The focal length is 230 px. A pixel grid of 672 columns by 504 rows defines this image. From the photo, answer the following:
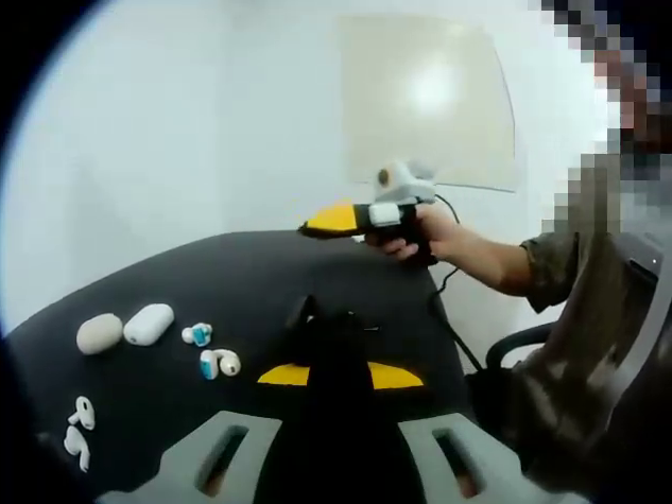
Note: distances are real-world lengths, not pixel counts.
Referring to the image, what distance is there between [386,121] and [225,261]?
0.627 m

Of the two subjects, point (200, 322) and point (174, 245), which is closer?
point (200, 322)

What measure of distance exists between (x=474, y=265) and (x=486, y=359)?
0.756ft

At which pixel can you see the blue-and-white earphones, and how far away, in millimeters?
(210, 352), 120 millimeters

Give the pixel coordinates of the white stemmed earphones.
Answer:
(76, 441)

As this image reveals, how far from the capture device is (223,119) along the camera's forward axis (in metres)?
0.690

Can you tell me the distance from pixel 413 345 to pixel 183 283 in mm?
316

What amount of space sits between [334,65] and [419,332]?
2.759 ft

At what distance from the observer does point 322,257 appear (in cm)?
38.8

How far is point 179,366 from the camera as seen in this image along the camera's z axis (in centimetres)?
11.7

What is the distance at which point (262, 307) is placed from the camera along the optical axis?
214 millimetres

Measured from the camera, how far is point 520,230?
0.636 m

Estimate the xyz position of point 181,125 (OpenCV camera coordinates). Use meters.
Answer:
(-0.516, -0.422, 0.525)

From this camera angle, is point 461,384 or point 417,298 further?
point 417,298

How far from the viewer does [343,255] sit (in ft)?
1.291

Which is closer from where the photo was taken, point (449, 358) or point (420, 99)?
point (449, 358)

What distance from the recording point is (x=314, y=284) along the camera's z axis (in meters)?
0.267

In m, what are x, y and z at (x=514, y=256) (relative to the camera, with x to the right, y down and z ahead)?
(0.235, 0.004, 0.228)

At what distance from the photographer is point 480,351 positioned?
750 mm
